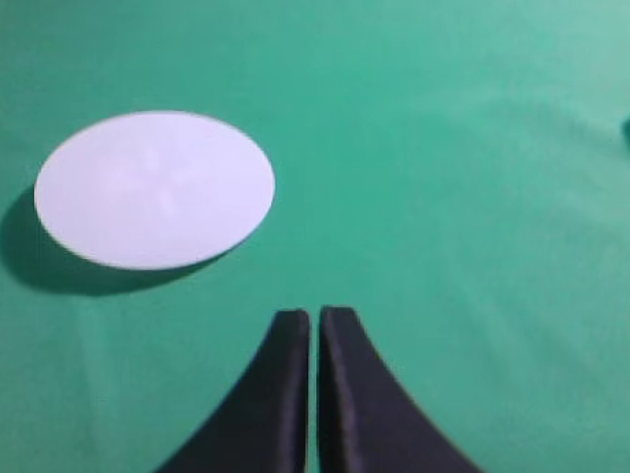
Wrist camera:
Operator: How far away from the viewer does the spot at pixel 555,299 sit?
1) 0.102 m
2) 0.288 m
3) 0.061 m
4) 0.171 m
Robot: 2
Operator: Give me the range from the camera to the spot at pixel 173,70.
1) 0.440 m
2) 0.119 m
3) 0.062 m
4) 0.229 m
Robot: 1
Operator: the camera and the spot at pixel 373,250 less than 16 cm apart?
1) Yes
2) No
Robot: 2
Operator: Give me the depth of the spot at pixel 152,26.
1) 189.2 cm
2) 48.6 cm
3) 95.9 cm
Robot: 2
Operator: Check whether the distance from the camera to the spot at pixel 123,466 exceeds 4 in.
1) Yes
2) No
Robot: 1
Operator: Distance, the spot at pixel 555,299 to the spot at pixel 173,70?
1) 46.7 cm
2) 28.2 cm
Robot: 2
